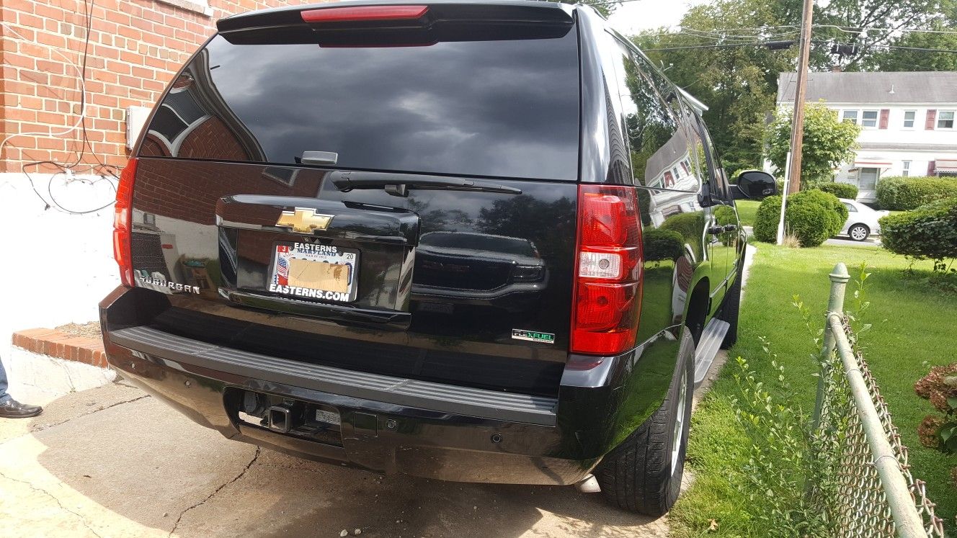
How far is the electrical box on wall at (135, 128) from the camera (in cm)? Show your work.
Edges: (149, 107), (128, 149)
Real size ~ 37.0 cm
Size in pixels = sqrt((149 - 128)**2 + (149 - 107)**2) = 47 px
Focal length ~ 680 px
Distance = focal length * real size / size in pixels = 680 * 37.0 / 47 = 535.3 cm
